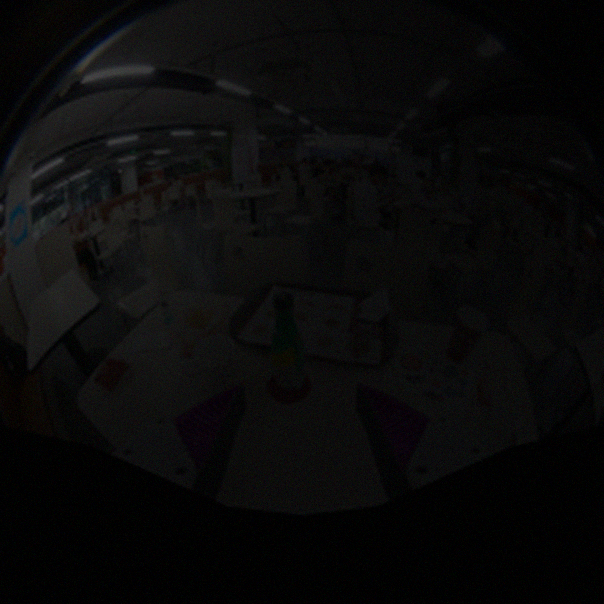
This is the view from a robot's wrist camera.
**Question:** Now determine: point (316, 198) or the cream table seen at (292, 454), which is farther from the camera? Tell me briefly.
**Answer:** Point (316, 198).

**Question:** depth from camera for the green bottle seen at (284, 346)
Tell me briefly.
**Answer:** Close to 370 mm.

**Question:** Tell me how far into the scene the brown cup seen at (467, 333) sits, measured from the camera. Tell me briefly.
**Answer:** Estimated at 433 mm.

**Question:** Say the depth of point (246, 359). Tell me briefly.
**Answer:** Close to 529 mm.

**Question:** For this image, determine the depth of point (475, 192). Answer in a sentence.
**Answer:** It's about 4552 mm away.

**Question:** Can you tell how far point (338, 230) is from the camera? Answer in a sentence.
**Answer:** I'd estimate 3734 mm.

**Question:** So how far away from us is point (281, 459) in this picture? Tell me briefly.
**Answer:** Around 332 mm.

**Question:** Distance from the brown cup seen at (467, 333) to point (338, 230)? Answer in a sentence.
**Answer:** That's roughly 3527 mm.

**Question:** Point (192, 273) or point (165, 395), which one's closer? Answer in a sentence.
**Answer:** That would be point (165, 395).

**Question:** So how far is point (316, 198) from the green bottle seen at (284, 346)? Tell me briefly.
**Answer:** Estimated: 2434 mm.

